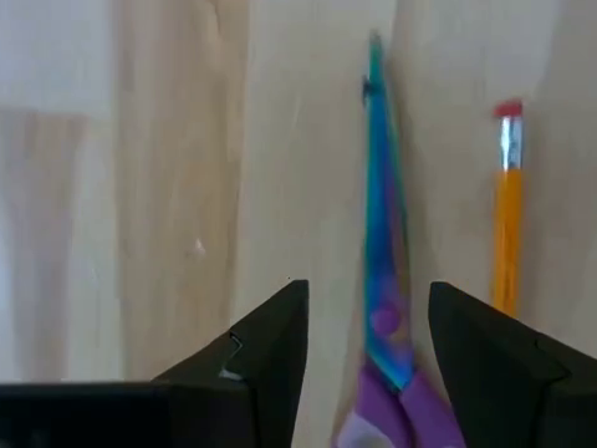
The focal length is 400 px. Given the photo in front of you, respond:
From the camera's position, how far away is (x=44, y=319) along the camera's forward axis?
0.17 m

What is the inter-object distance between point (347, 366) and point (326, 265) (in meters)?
0.04

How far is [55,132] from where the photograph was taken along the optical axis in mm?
149

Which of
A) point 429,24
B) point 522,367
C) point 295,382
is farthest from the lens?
point 429,24

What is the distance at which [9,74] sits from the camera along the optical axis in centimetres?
14.6

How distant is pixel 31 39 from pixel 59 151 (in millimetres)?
37

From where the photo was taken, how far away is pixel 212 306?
0.16 metres

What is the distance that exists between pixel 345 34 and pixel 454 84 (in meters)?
0.04

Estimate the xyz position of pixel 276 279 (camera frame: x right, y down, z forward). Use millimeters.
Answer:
(-8, 21, 153)

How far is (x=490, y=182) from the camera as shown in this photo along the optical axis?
13.3 cm

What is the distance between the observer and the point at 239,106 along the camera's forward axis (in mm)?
139

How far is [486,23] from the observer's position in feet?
0.40

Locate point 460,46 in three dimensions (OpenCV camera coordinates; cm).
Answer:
(5.2, -5.7, 12.4)

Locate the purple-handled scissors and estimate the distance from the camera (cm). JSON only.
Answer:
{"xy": [382, 260], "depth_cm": 14.1}

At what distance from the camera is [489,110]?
12.8 centimetres

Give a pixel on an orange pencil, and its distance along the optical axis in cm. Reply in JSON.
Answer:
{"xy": [506, 204], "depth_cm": 13.0}

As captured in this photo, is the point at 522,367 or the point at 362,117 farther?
the point at 362,117

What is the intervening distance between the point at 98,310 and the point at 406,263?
12.1cm

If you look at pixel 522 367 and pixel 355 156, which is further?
pixel 355 156
